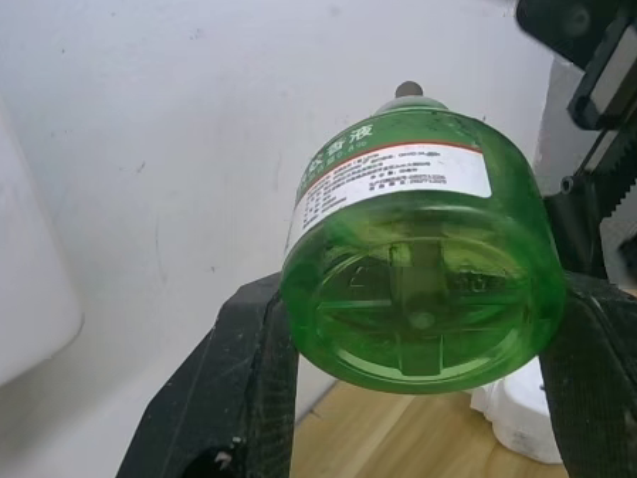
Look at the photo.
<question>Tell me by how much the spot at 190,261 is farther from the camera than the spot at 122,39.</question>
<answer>Just about 2.1 in.</answer>
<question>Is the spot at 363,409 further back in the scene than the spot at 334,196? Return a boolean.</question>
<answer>True</answer>
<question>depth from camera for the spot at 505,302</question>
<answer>Its depth is about 3.0 in.</answer>
